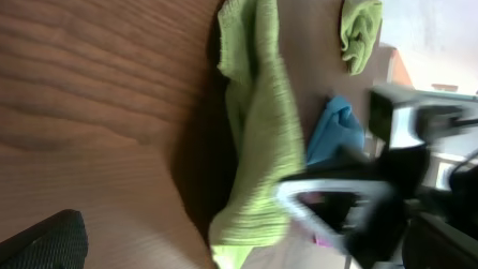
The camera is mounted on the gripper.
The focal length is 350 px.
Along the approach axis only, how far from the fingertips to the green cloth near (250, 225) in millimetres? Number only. 169
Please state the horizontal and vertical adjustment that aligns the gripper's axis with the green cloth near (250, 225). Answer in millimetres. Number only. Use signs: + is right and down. 8, 167
